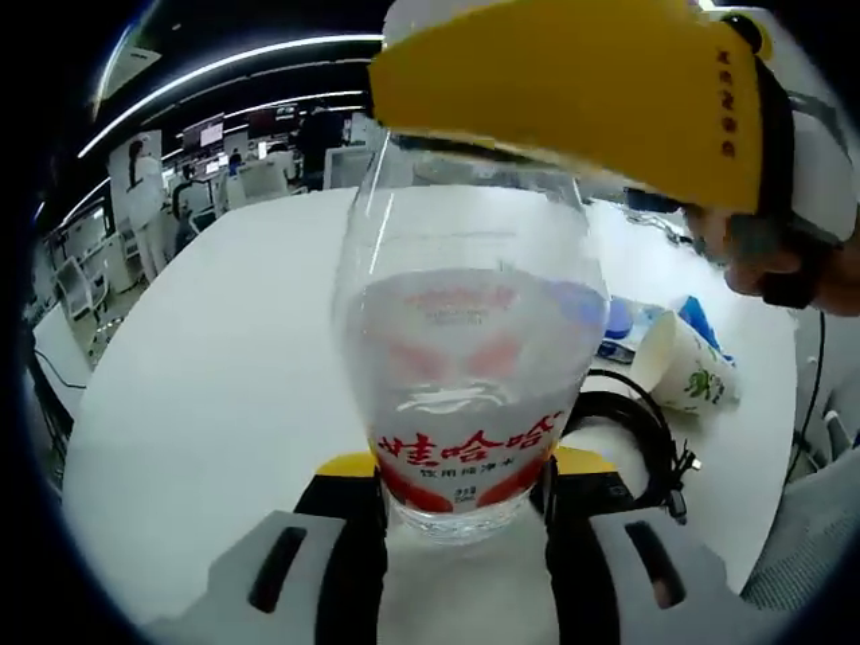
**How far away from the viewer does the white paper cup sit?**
Close to 0.153 meters.

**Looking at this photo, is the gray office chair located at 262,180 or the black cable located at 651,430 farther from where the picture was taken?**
The gray office chair sits farther back.

